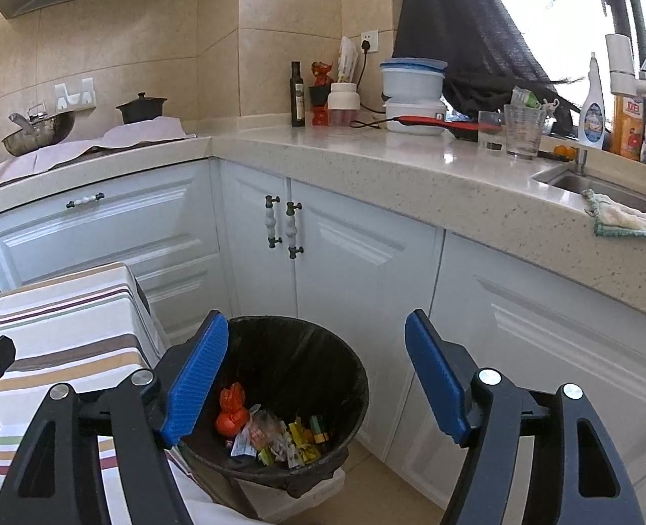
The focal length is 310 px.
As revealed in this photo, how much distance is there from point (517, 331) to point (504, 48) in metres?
0.833

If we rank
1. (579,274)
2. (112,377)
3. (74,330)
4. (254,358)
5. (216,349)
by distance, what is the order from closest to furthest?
(216,349), (579,274), (112,377), (74,330), (254,358)

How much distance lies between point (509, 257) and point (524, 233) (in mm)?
56

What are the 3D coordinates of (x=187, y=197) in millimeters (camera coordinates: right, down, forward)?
(-404, -187, 846)

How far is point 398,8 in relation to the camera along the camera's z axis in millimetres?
791

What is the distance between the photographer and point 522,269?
11.03 inches

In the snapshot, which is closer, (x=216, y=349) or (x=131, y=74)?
(x=216, y=349)

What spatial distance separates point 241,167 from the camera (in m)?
0.741

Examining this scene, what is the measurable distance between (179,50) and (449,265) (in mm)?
1408

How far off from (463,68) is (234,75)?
74.5 cm

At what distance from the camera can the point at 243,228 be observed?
2.750 feet

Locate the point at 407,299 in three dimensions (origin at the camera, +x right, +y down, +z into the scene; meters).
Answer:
(0.123, 0.055, 0.438)

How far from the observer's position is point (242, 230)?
0.851 metres

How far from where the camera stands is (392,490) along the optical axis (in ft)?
1.959

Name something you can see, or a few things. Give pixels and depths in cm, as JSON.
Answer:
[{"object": "black-lined trash bin", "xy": [356, 379], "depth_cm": 38.9}, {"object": "white cabinet doors", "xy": [346, 265], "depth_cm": 52.8}]

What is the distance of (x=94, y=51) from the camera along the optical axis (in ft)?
2.625

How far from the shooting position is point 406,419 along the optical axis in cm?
51.9

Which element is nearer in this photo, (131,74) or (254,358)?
(254,358)
